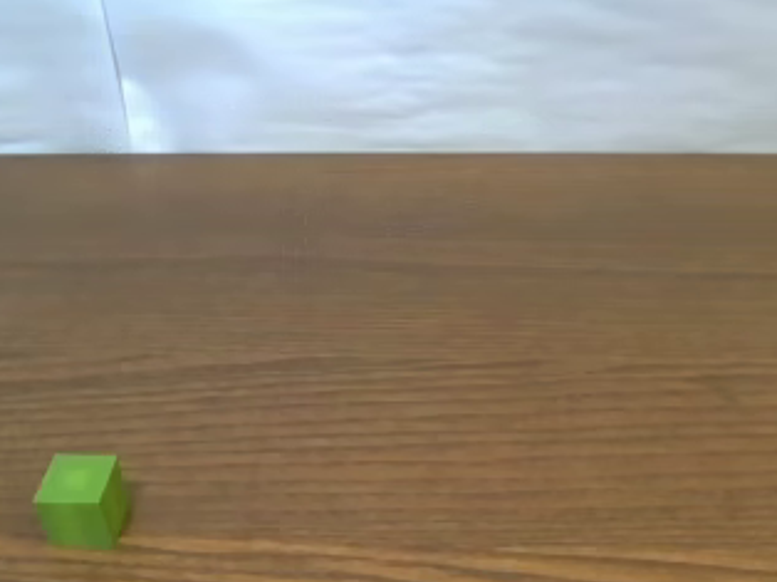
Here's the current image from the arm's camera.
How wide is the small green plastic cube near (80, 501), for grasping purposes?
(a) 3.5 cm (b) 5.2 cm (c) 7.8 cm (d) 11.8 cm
(a) 3.5 cm
